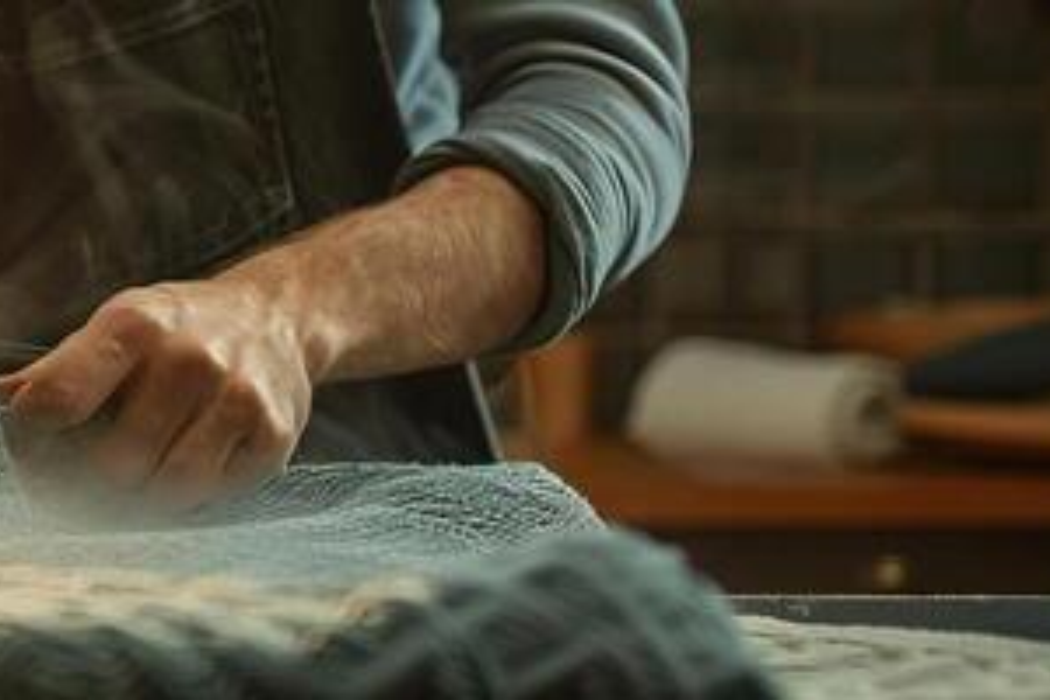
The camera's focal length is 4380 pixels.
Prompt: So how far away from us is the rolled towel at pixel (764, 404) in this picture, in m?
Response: 2.68

